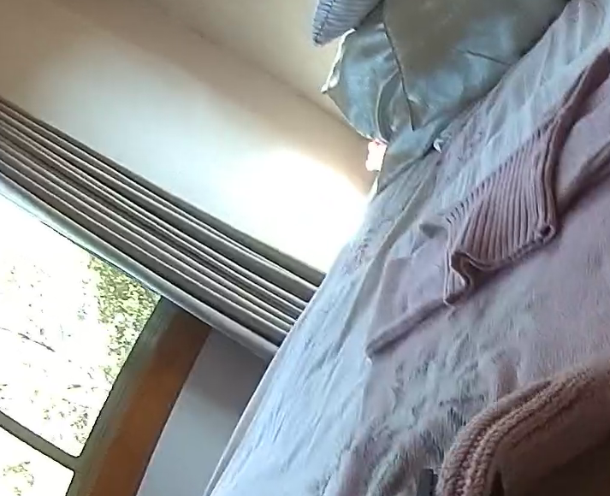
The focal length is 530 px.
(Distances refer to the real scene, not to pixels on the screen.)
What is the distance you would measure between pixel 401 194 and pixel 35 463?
1356mm

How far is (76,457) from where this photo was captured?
58.07 inches

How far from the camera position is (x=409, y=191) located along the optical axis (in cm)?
104.5

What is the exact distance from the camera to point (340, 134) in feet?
8.049

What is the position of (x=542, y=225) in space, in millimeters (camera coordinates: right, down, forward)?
(177, -21, 370)

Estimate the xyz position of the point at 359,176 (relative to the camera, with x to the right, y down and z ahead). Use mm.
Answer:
(236, -321, 2353)

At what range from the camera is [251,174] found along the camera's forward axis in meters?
2.130

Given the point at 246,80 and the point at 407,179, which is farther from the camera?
the point at 246,80

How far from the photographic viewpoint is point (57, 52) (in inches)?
80.51

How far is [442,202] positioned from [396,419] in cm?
36.7

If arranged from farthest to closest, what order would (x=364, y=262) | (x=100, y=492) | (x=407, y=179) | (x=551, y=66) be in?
1. (x=100, y=492)
2. (x=407, y=179)
3. (x=364, y=262)
4. (x=551, y=66)

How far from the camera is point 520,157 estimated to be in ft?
1.562

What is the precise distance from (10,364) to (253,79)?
1602mm

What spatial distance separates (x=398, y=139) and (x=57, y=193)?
114.3cm

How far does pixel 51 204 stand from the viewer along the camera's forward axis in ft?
5.285

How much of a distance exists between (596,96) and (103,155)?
1.683 meters

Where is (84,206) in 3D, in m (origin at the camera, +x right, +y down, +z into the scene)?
(-0.744, -0.163, 1.649)

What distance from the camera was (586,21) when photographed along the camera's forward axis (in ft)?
2.069

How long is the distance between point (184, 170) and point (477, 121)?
1404 millimetres

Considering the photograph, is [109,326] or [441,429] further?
[109,326]

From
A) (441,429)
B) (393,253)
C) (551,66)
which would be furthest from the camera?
(393,253)

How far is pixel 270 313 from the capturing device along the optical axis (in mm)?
1704

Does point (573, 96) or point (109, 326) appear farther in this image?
point (109, 326)
